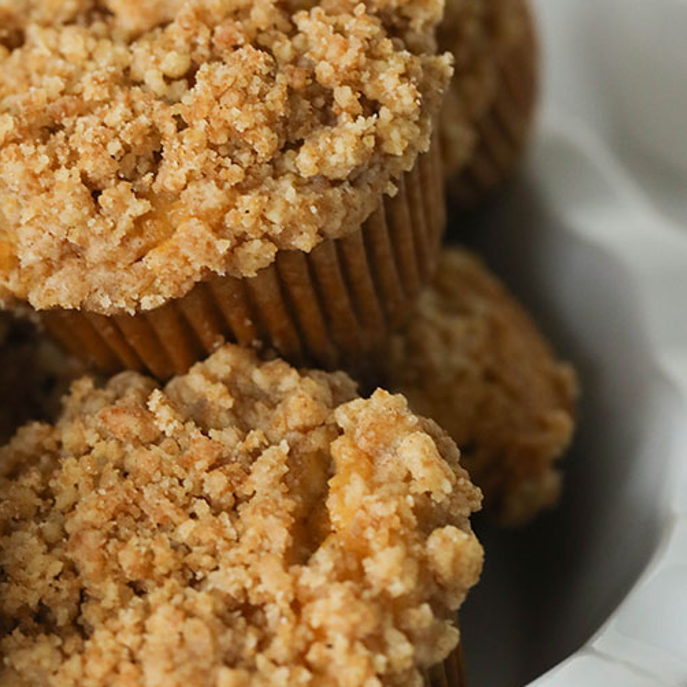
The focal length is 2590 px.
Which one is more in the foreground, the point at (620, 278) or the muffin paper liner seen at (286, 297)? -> muffin paper liner seen at (286, 297)
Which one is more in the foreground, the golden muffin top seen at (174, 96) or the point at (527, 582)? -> golden muffin top seen at (174, 96)
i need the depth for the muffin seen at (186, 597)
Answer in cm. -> 30.5
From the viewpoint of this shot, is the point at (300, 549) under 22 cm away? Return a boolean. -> false
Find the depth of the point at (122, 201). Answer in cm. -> 31.6
